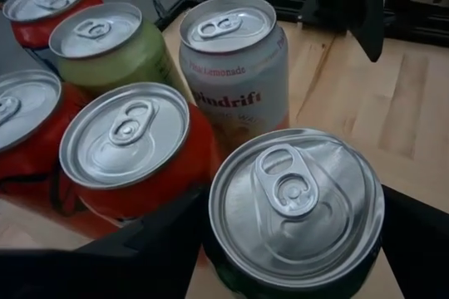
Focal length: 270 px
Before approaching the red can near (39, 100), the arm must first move 117 mm to the left and 35 mm up.
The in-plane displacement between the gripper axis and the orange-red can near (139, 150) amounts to 60 mm to the left and 19 mm up.
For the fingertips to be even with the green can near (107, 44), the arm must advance 67 mm.
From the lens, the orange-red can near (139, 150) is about 106 mm away.
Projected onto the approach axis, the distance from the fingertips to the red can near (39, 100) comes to 30 mm.
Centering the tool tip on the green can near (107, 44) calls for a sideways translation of 100 mm to the left.
